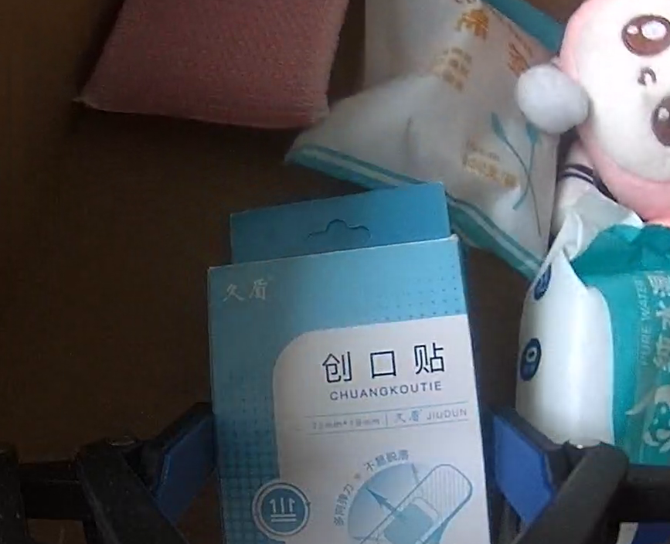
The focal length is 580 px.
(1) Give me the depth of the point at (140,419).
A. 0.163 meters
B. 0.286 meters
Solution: A. 0.163 meters
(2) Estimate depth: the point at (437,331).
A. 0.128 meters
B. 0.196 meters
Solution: A. 0.128 meters
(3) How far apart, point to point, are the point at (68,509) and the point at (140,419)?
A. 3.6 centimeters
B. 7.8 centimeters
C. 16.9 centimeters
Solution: B. 7.8 centimeters
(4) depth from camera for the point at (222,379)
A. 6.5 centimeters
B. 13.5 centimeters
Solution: B. 13.5 centimeters
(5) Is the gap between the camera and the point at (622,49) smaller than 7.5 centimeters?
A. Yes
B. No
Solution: B. No
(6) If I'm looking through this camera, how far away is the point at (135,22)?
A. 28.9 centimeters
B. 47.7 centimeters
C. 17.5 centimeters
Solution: C. 17.5 centimeters
